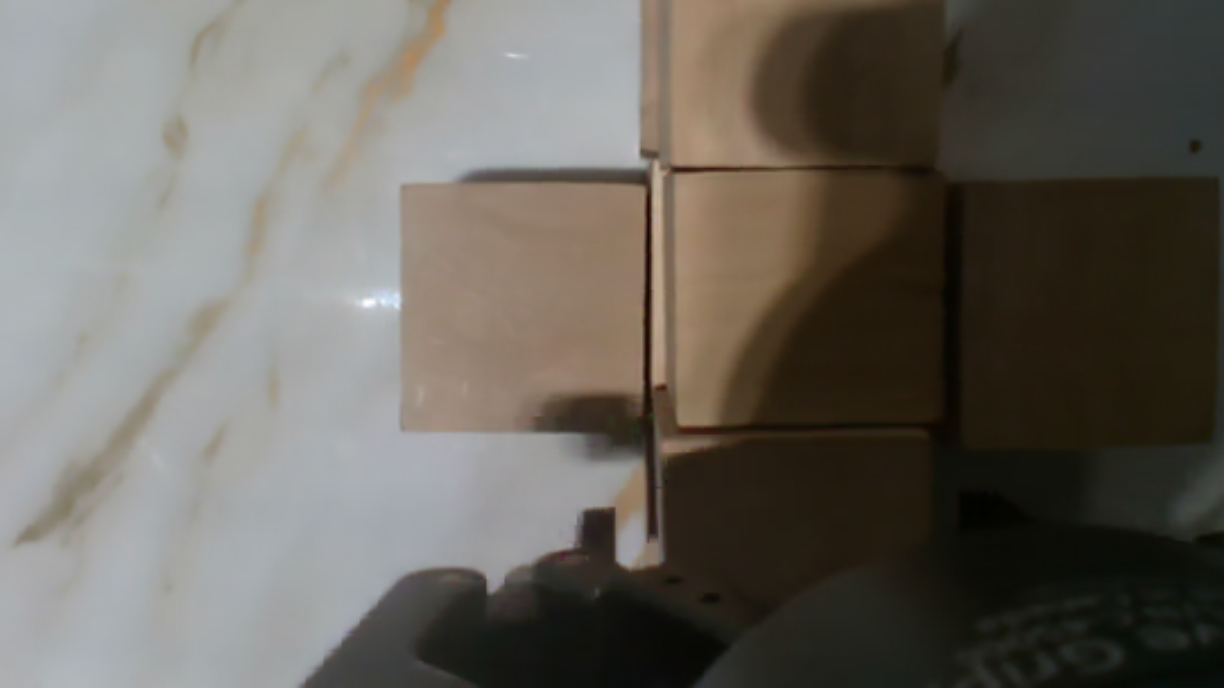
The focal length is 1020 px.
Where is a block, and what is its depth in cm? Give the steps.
Location: (1059, 406)
Edges: (1085, 182), (1085, 446)
Size in the image = 446 - 182 = 264 px
True size ~ 5.7 cm
Depth = focal length * true size / size in the image = 1020 * 5.7 / 264 = 22.0 cm
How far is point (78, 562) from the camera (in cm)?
32.8
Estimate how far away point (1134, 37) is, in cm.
31.1
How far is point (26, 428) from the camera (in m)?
0.323
